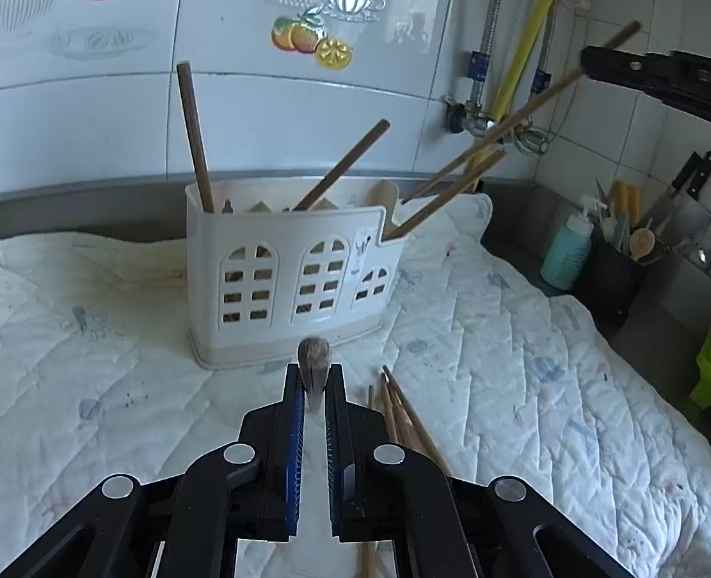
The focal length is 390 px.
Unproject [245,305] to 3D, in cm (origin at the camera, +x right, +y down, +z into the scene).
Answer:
(-8.4, 1.3, 29.6)

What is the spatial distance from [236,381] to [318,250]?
4.98 inches

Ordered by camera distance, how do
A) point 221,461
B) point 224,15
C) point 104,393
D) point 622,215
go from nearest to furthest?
point 221,461
point 104,393
point 224,15
point 622,215

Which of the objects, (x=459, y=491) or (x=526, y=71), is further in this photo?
(x=526, y=71)

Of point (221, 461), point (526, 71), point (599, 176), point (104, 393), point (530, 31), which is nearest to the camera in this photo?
point (221, 461)

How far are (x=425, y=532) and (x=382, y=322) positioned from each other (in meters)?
0.364

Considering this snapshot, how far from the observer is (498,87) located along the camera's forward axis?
529mm

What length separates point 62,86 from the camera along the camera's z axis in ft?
0.832

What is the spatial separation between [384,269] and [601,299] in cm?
42.5

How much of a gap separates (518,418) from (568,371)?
12.1cm

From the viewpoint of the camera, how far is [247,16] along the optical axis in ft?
1.026

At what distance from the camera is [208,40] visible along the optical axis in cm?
30.8

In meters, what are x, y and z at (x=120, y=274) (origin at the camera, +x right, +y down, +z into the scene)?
(-0.241, -0.013, 0.356)

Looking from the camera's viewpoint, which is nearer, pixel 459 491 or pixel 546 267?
pixel 459 491

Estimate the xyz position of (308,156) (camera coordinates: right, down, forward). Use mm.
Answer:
(-53, -156, 446)

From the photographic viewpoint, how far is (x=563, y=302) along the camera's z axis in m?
0.512

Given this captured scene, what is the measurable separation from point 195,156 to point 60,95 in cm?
21.2

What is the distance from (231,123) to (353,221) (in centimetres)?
19.0

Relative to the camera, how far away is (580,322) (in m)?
0.484

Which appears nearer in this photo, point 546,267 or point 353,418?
point 353,418

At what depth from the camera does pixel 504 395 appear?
0.360m

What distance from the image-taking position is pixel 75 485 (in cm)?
18.8

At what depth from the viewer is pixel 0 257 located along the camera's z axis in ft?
0.877
